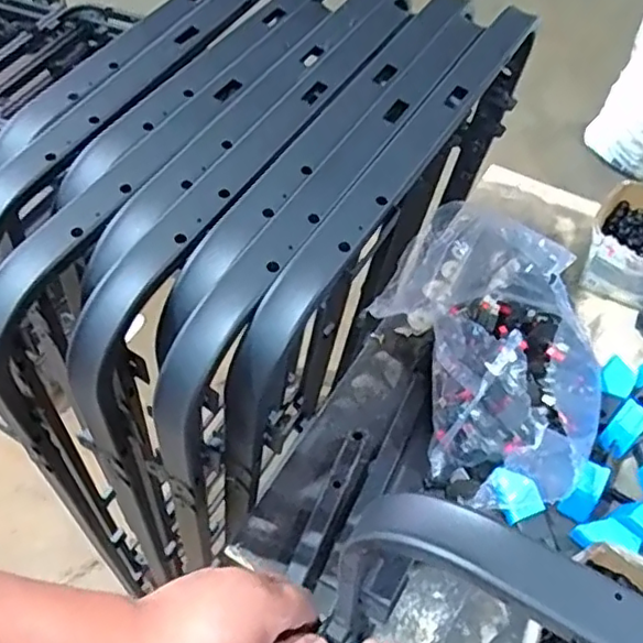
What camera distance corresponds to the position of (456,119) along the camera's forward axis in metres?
0.531

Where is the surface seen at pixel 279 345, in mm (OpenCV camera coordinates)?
(-27, 15, 419)

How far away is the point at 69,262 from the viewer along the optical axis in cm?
45.7

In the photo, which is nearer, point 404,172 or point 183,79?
point 404,172

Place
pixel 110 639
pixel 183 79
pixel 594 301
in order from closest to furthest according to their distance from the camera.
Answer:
pixel 110 639 < pixel 183 79 < pixel 594 301

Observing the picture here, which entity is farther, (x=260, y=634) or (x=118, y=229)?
(x=118, y=229)

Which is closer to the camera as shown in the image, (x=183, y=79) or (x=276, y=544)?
(x=183, y=79)

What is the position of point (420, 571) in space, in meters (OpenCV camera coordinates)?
(0.089, 0.227, 0.606)

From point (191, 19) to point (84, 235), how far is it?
0.277 metres

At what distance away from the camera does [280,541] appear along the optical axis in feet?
2.061

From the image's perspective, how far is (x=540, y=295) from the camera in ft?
2.179

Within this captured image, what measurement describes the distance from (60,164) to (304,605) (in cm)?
37.2

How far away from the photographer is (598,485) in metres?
0.622

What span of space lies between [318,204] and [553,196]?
0.537 metres

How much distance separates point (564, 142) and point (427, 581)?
1891 millimetres

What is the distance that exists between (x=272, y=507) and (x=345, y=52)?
434mm

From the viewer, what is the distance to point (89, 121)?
53.5 centimetres

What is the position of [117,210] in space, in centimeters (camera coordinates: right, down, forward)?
(-14.6, -7.9, 47.4)

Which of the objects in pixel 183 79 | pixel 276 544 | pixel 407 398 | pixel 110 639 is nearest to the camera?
pixel 110 639

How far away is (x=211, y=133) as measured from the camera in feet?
1.714

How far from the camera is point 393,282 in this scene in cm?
75.7

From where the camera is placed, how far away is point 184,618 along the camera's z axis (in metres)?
0.396

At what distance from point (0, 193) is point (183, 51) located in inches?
8.54
